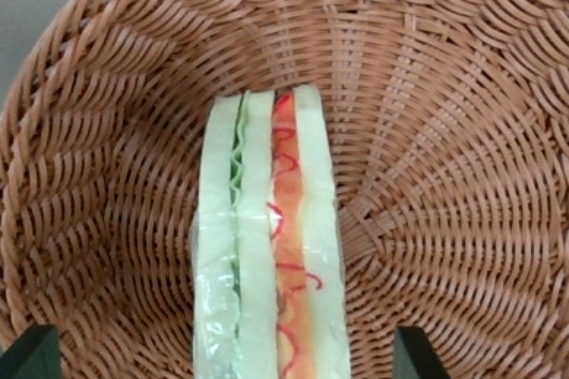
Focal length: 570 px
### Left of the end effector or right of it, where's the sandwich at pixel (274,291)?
right

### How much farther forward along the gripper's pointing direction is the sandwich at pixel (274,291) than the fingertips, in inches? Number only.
0.9

